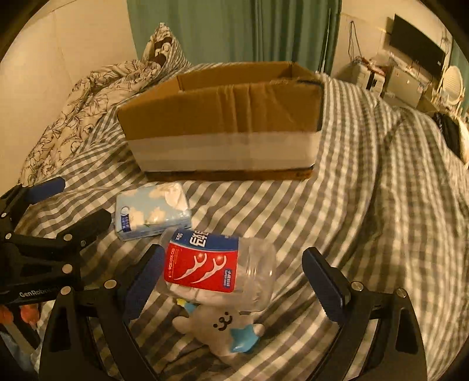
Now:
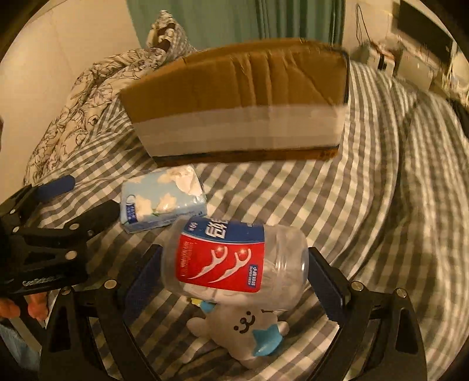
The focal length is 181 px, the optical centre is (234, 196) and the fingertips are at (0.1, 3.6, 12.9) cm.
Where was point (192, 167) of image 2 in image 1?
[180, 184]
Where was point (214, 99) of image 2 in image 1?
[201, 125]
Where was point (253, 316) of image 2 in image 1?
[231, 316]
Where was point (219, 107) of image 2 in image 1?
[205, 132]
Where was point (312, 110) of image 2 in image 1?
[287, 137]
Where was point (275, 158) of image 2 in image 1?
[254, 178]
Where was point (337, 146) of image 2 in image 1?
[311, 167]
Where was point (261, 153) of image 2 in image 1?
[241, 173]
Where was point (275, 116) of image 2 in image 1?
[254, 141]
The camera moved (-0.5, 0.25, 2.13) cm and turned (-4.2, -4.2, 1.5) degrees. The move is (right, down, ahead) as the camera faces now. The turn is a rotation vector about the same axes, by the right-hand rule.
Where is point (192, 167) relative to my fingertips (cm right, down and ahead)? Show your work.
Same point in image 1: (180, 184)
Lens distortion: small
Corrected for the turn = (180, 184) rotated by (4.2, 4.2, -1.5) degrees = (193, 172)
Shift in y = 172 - 167 = 5 px, too small to triangulate
Depth by eye ≈ 16.2 cm
Right of the camera ≈ -3.9 cm
Down from the camera ≈ -2.7 cm
From the fingertips = (right, down, depth) - fingertips = (-3.9, -2.7, 16.2) - (0.1, 3.6, 12.9) = (-4.0, -6.3, 3.3) cm
Between the fingers? no
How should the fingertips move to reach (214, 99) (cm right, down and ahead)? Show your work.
Same point in image 1: (201, 125)
Lens distortion: too large to triangulate
Depth by eye ≈ 13.1 cm
Right of the camera ≈ -1.6 cm
Down from the camera ≈ -7.8 cm
From the fingertips = (right, down, depth) - fingertips = (-1.6, -7.8, 13.1) - (0.1, 3.6, 12.9) = (-1.7, -11.4, 0.2) cm
Between the fingers? no
